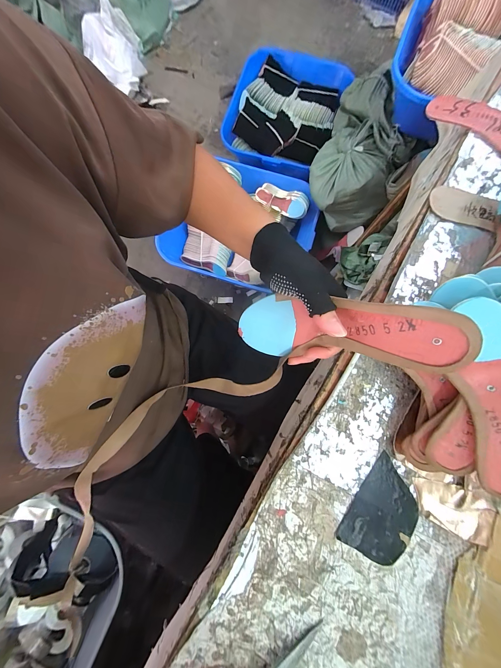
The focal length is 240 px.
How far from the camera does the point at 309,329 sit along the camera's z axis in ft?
0.821

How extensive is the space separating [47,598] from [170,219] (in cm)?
79.8

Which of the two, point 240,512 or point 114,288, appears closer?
point 114,288

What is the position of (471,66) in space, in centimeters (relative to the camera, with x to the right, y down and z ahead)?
(56.7, -68.8, 61.9)

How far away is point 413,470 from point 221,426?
2.384 ft

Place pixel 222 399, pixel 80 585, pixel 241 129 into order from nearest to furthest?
pixel 222 399 → pixel 80 585 → pixel 241 129

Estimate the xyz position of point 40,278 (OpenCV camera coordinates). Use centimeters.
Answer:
(-16.0, -4.3, 18.4)

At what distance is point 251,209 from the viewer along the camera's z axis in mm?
277

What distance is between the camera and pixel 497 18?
65.7cm

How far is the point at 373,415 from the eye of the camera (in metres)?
0.321

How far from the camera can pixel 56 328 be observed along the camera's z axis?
197mm

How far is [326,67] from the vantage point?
1148 millimetres

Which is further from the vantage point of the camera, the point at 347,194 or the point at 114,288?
the point at 347,194

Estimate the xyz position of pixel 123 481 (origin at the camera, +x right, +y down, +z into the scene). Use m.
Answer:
(-0.216, 0.252, 0.410)

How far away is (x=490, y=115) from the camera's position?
0.394 metres

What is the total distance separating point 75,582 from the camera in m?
0.519

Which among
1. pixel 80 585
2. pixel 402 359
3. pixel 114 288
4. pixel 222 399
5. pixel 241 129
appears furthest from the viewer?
pixel 241 129

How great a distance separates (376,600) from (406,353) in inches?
12.43

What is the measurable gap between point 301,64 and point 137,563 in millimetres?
2234

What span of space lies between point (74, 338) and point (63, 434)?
9.8cm

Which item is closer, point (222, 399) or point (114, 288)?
point (114, 288)

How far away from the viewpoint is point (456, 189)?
1.232ft

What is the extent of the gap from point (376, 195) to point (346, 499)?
0.956 metres
